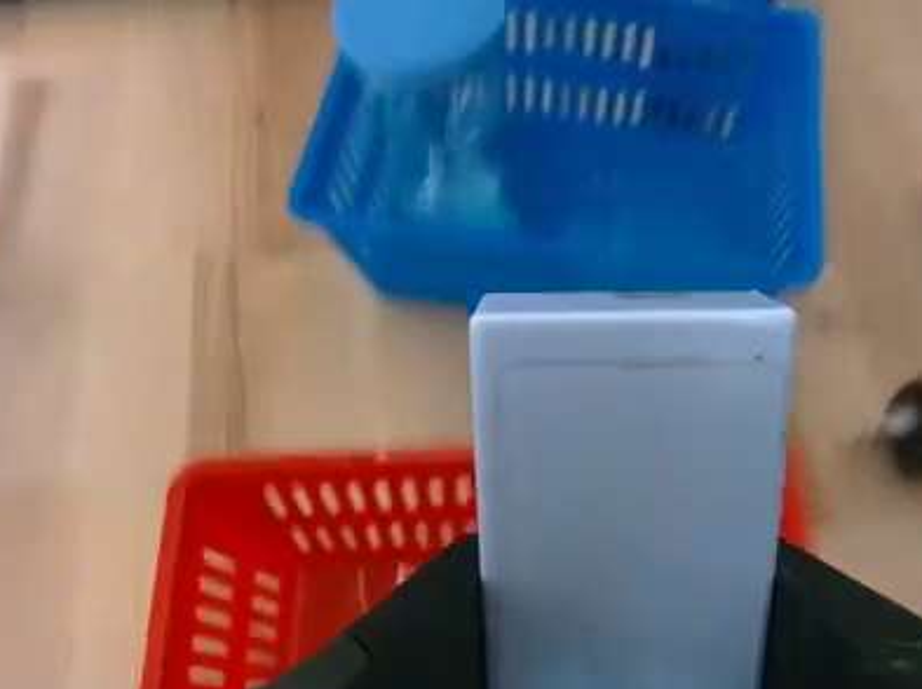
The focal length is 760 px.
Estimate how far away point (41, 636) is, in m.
0.214
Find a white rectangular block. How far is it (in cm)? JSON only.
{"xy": [629, 505], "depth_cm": 8.5}
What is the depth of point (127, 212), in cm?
27.2
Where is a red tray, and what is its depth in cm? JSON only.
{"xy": [296, 598], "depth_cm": 21.6}
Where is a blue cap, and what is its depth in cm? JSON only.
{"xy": [421, 48], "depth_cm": 17.7}
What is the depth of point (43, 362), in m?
0.248
